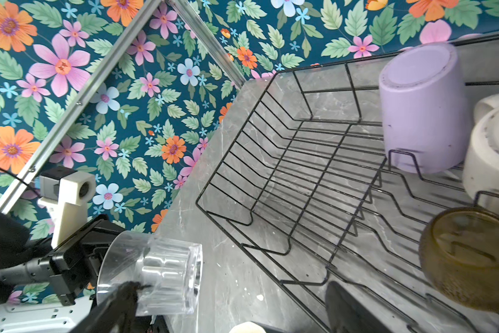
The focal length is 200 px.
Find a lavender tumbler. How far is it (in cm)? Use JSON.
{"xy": [427, 114], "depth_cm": 20.8}
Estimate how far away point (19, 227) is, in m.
0.26
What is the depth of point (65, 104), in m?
0.59
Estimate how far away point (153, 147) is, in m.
0.76
